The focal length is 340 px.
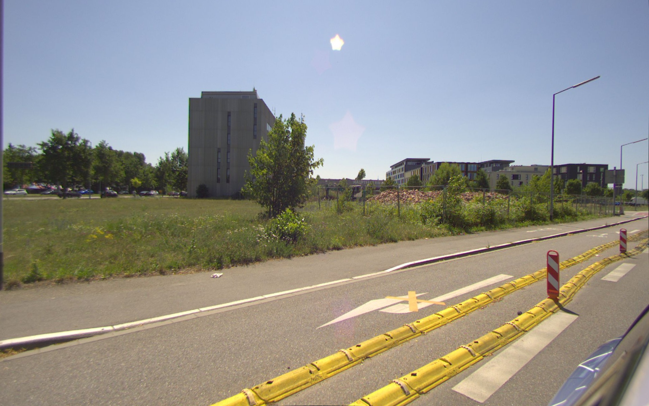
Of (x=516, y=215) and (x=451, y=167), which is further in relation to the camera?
(x=451, y=167)

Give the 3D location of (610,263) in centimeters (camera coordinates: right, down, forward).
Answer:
(702, 149, 812)

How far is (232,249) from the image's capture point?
737cm

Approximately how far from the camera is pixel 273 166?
54.5ft

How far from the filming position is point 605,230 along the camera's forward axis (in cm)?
1880

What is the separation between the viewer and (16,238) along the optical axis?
9.10 meters

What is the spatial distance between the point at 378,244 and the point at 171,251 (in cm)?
589

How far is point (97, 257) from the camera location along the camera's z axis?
662cm

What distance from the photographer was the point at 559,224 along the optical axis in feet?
67.2

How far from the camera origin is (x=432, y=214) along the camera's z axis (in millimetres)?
15004

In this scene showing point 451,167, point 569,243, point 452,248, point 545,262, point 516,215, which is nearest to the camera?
point 545,262

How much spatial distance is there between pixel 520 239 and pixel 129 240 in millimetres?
12729

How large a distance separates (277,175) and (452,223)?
328 inches

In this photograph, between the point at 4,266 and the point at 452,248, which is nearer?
the point at 4,266

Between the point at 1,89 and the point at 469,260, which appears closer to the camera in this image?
the point at 1,89

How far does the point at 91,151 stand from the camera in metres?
54.6

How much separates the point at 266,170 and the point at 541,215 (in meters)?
17.8

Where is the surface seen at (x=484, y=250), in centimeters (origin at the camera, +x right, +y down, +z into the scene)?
(489, 147, 997)

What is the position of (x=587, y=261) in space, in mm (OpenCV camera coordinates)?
(6763, 1504, 8487)

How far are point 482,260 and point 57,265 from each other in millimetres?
9098

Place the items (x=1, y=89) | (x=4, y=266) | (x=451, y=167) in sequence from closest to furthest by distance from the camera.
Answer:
(x=1, y=89), (x=4, y=266), (x=451, y=167)

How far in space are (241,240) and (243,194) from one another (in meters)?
8.10

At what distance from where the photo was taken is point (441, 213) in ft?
47.6
